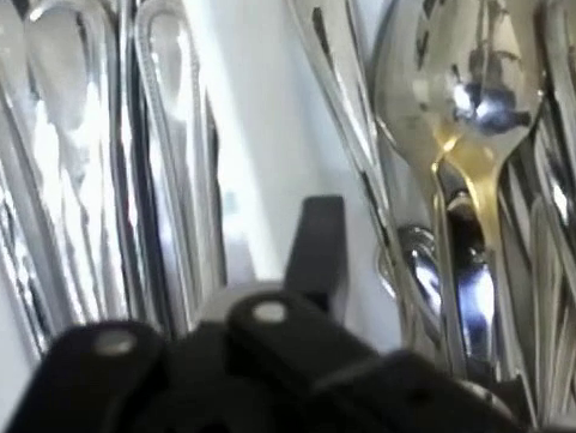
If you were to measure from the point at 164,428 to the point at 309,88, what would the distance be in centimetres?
12.8

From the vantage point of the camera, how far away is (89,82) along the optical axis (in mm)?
240

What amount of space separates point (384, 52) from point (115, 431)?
144mm

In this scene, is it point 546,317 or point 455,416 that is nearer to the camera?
point 455,416

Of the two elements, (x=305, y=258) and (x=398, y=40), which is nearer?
(x=305, y=258)

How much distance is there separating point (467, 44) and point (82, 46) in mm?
102

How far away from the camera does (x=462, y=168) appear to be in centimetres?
21.5

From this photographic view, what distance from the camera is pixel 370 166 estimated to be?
0.225 m

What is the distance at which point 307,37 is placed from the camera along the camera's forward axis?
0.225 m

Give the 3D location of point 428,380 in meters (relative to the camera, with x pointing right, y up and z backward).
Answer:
(0.015, -0.018, -0.095)

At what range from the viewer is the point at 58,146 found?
0.244m

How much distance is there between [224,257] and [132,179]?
0.104 ft

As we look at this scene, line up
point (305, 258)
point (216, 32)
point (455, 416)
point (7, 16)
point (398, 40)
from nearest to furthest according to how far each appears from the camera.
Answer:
point (455, 416)
point (305, 258)
point (216, 32)
point (398, 40)
point (7, 16)

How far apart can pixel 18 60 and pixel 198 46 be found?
0.068 m

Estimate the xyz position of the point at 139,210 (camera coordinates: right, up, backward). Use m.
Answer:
(-0.038, 0.002, -0.241)

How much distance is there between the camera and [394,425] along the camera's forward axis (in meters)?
0.089

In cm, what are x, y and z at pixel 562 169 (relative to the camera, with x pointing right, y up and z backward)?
(6.7, 1.1, -20.8)

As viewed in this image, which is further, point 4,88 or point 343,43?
point 4,88

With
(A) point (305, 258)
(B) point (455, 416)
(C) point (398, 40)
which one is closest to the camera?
(B) point (455, 416)

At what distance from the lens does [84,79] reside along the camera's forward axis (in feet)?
0.788

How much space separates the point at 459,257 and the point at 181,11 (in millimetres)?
96

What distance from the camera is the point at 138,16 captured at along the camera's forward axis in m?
0.234

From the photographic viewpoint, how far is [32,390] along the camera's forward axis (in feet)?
0.351
